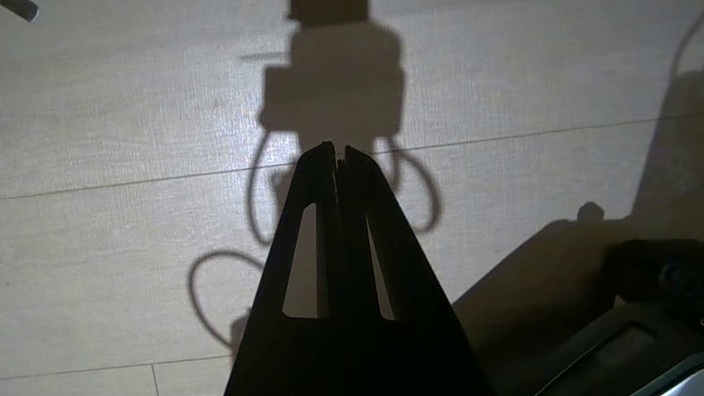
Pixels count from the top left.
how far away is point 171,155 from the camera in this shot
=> 498 millimetres
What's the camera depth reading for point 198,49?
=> 480 millimetres
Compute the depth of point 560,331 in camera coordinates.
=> 576 millimetres
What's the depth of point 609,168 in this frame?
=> 545 millimetres
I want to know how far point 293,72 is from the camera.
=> 493 millimetres
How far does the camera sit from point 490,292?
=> 561 millimetres
